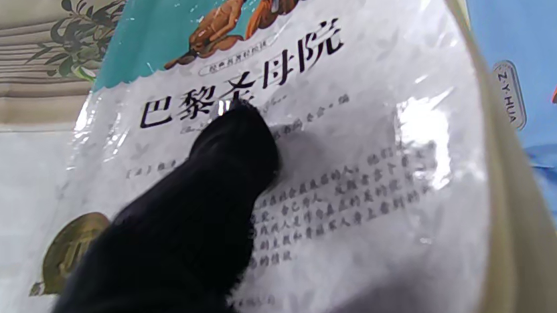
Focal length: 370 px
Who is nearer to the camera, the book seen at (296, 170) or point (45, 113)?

the book seen at (296, 170)

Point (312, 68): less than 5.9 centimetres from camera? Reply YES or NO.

NO

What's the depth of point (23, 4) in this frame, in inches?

about 33 inches

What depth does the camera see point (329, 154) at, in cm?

about 10 centimetres

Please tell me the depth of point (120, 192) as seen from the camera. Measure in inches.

about 5 inches

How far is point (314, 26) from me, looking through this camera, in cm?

about 13 centimetres

